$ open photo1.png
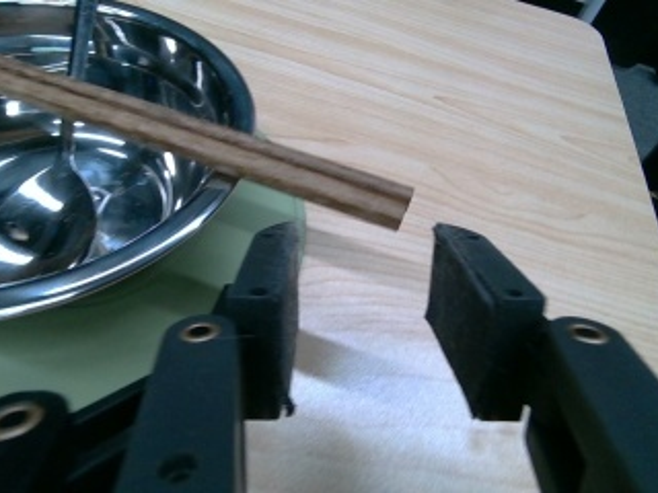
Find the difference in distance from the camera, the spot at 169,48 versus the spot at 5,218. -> 2.2 cm
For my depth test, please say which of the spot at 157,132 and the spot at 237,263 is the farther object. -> the spot at 237,263
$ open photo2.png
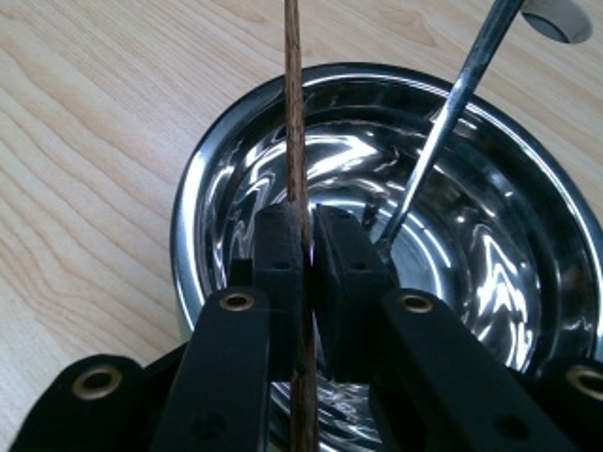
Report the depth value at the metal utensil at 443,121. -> 15.3 cm
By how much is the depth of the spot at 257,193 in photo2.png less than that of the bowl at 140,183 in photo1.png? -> 2.8 cm
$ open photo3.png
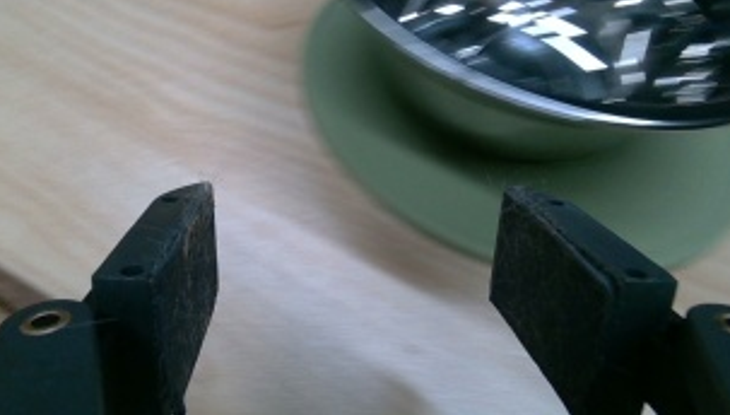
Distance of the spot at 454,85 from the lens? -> 12.4 cm
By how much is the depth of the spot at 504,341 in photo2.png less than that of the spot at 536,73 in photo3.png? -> 3.8 cm
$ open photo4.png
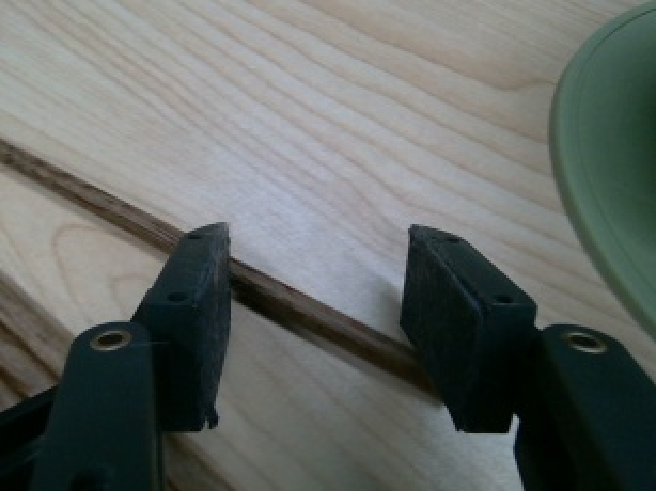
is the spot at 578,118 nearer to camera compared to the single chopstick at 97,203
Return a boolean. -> false
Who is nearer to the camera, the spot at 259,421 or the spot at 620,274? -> the spot at 259,421
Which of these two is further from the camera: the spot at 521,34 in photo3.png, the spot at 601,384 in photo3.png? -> the spot at 521,34 in photo3.png
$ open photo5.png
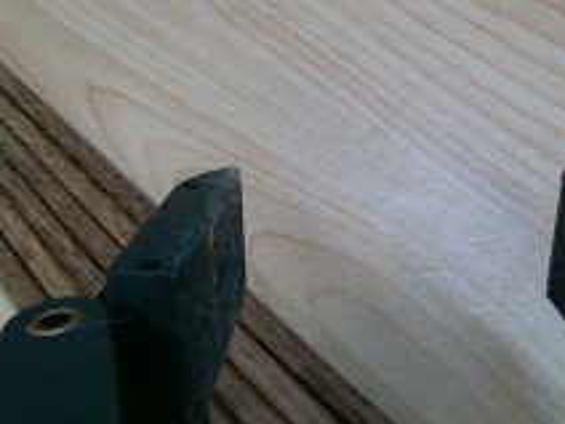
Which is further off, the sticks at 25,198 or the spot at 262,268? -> the sticks at 25,198
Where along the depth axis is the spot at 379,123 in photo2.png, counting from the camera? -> 16.1 cm
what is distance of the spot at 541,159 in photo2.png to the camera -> 15.0 cm
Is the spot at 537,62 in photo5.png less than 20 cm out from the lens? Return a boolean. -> true
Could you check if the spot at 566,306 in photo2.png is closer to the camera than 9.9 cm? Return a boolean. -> false
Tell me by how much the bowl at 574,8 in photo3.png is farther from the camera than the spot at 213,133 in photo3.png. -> 4.0 cm
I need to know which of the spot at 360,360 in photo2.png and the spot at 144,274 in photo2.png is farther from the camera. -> the spot at 144,274 in photo2.png
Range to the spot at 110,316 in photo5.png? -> 7.1 cm
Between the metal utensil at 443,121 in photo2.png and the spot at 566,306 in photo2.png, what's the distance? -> 7.3 cm
